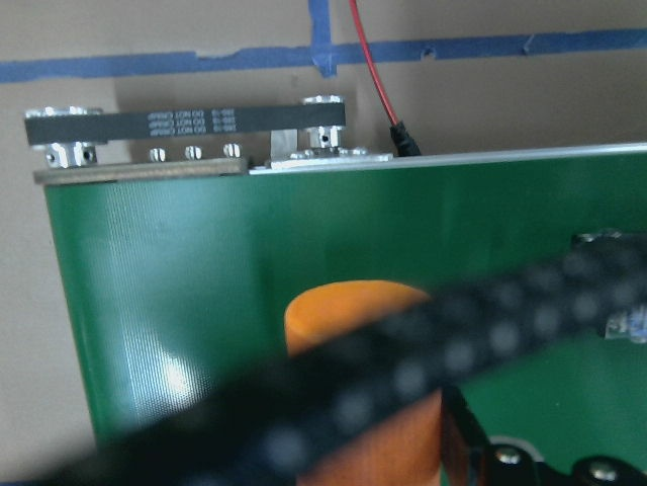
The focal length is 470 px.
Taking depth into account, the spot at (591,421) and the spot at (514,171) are twelve centimetres apart.
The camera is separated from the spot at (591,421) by twenty-one centimetres.
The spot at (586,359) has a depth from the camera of twenty centimetres.
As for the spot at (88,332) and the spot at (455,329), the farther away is the spot at (88,332).
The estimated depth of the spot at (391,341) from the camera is thirteen centimetres.
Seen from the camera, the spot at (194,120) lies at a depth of eighteen centimetres.
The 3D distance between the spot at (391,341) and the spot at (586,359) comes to twelve centimetres.
